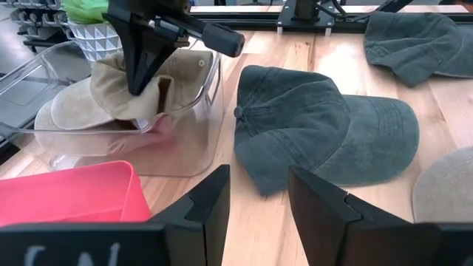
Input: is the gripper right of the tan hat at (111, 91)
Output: Yes
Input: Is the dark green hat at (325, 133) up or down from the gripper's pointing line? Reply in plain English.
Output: In the gripper's own frame, the vertical direction toward the dark green hat at (325, 133) is down.
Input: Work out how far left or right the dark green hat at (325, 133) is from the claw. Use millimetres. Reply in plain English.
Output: Seen from the wrist camera, the dark green hat at (325, 133) is offset from the fingertips by 84 mm right.
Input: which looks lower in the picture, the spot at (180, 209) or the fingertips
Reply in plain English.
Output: In the picture, the spot at (180, 209) appears lower than the fingertips.
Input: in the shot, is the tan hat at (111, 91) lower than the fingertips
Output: No.
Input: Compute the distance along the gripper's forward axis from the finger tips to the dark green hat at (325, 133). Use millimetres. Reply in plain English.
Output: Along the tool axis, the dark green hat at (325, 133) sits beyond the tool tip by 149 mm.
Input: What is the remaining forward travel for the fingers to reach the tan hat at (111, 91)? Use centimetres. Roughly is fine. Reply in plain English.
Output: Counting only the direction the gripper points, the tan hat at (111, 91) is ahead of the jaw tips by 16 cm.
